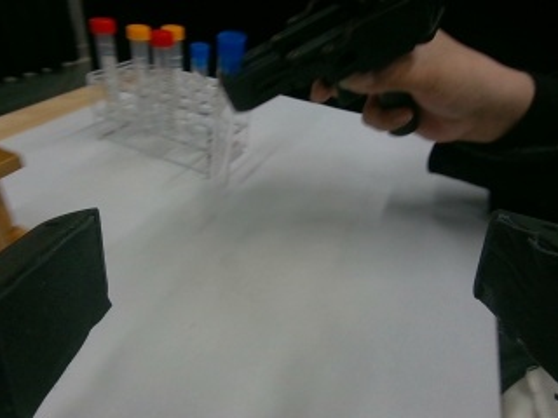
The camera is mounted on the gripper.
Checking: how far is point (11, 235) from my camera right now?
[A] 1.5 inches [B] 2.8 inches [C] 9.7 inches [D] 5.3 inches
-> [C] 9.7 inches
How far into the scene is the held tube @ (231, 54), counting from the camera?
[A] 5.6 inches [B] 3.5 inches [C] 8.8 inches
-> [C] 8.8 inches
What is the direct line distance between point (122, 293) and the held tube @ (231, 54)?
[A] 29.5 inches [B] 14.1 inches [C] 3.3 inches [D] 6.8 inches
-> [D] 6.8 inches
